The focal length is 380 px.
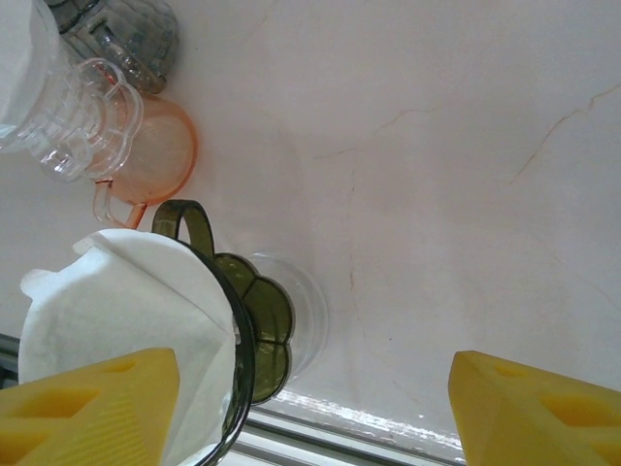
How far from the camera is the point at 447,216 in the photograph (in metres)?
0.300

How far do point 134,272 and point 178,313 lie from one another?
2.6 cm

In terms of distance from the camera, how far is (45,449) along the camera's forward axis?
0.054 meters

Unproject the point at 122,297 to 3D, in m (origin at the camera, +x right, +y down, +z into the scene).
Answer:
(-0.079, 0.028, 0.162)

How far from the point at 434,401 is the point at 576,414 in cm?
24.0

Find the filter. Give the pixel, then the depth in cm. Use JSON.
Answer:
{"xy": [116, 311], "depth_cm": 16.3}

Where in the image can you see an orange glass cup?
(160,155)

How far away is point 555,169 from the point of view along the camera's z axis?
0.285m

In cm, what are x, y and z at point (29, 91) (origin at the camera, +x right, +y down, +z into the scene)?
(-14.4, -7.3, 19.4)

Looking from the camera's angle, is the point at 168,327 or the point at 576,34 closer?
the point at 168,327

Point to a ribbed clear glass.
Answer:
[68,116]

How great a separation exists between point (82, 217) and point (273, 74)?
23.8 cm

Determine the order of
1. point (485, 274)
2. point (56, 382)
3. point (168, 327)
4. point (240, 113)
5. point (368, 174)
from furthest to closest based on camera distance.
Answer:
point (240, 113) > point (368, 174) > point (485, 274) > point (168, 327) > point (56, 382)

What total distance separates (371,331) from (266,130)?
0.197 metres

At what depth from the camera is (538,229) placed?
0.283 m

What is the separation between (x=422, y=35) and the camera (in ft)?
1.057

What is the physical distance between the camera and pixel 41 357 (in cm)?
16.1

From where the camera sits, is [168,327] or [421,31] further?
[421,31]

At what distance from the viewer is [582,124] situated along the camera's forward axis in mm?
284

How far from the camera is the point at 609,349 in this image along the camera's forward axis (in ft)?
0.866
